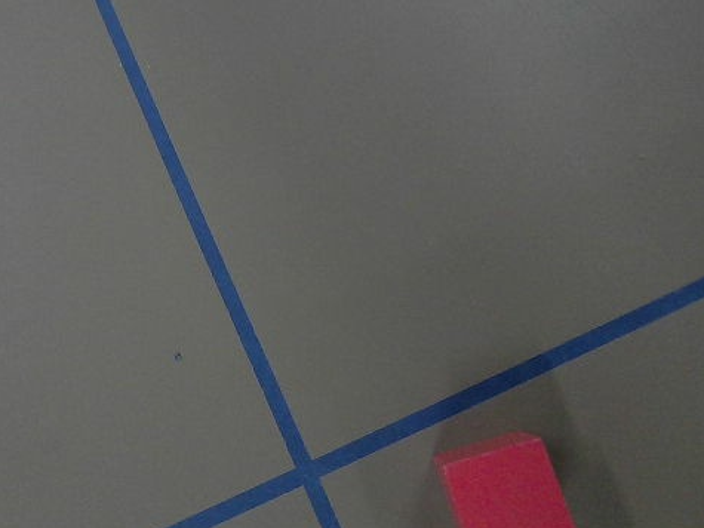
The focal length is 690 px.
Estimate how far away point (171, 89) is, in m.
0.466
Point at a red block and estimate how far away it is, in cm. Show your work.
Location: (501, 484)
Edge pixels: (457, 516), (556, 480)
Apparent size = √((556 − 457)² + (516 − 480)²) = 105 px
Physical size ≈ 5.1 cm
Depth = focal length × physical size / apparent size = 690 × 5.1 / 105 = 33.5 cm
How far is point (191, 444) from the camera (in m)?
0.410
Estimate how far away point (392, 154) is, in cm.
43.5
